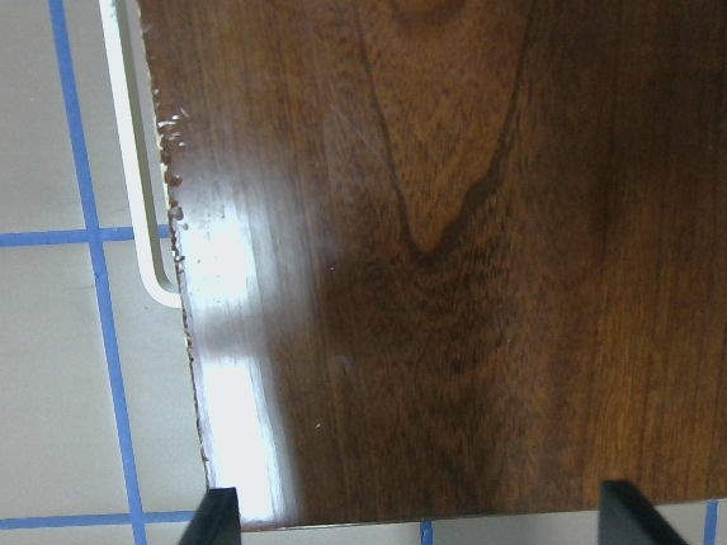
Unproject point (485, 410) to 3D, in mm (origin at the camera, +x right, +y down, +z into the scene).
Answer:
(51, 58, 246)

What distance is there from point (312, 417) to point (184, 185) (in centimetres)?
10.7

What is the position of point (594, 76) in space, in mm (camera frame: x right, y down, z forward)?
(86, -73, 220)

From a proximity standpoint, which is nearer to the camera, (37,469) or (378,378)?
(378,378)

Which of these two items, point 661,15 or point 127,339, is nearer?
point 661,15

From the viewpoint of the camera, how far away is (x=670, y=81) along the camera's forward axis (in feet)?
0.72

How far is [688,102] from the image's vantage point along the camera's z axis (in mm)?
221

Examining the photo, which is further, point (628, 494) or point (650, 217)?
point (650, 217)

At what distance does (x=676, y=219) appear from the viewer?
0.23 meters

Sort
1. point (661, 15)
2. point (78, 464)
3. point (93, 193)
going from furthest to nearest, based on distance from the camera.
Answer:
point (78, 464) → point (93, 193) → point (661, 15)

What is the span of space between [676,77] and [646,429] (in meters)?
0.14

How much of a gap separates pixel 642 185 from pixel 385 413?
137 mm

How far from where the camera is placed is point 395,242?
232 millimetres

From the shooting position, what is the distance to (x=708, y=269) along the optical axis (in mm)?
234

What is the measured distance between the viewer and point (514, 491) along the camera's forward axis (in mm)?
253

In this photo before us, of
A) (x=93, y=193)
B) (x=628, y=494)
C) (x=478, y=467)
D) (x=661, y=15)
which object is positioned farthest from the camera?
(x=93, y=193)

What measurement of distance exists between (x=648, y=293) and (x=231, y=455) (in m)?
0.18

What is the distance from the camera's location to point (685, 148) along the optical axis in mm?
225

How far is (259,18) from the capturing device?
216mm

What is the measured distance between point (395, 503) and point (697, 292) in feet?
0.50

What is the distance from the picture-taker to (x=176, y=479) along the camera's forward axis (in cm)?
48.4

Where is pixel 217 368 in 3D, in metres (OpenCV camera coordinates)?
(-0.060, 0.039, 0.242)

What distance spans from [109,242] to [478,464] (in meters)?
0.33
